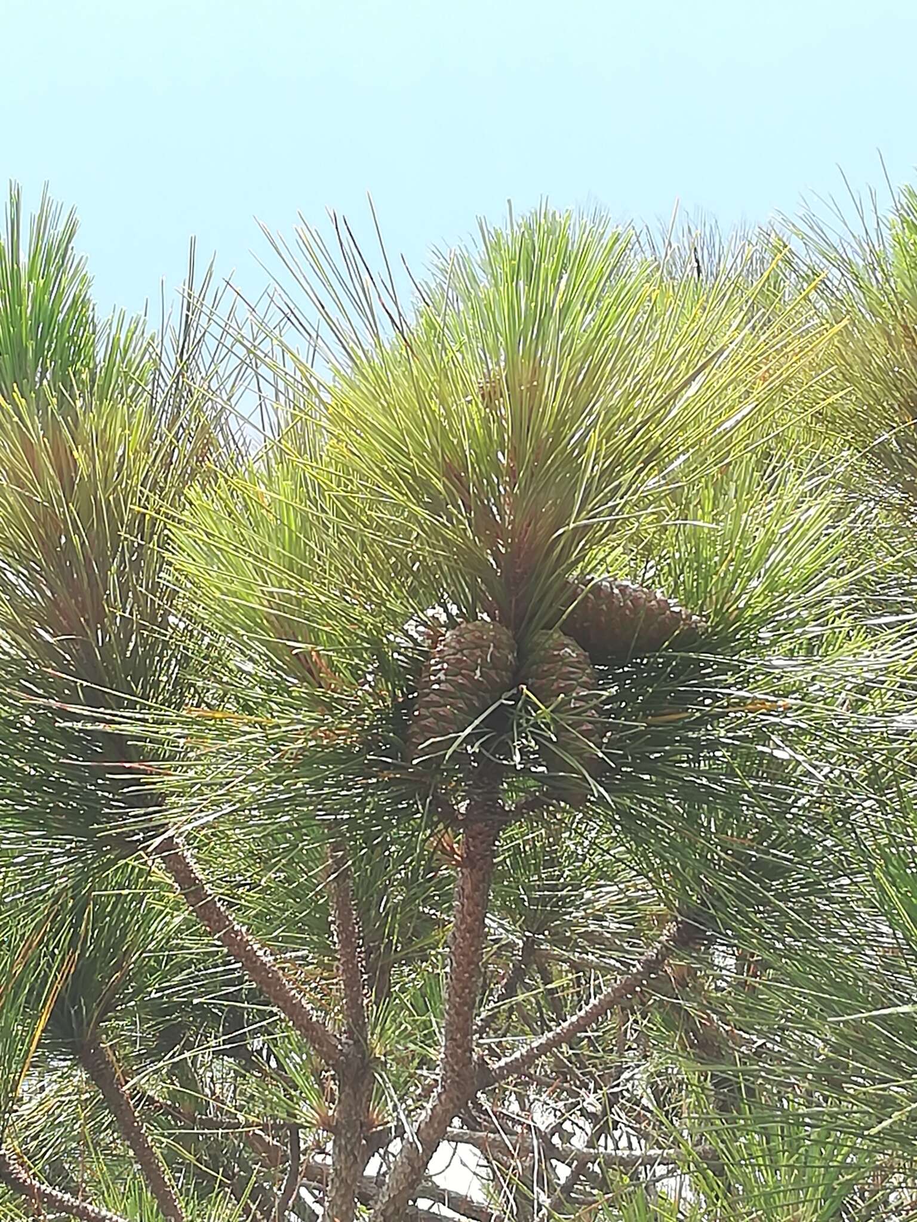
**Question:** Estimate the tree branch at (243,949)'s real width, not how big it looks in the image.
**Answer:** My estimate is 2.0 cm.

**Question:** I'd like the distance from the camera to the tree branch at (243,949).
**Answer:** Roughly 122.9 cm from the viewpoint.

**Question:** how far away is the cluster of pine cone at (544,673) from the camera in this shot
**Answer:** 107.4 cm.

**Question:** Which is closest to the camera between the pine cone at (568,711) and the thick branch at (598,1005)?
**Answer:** The pine cone sits closer.

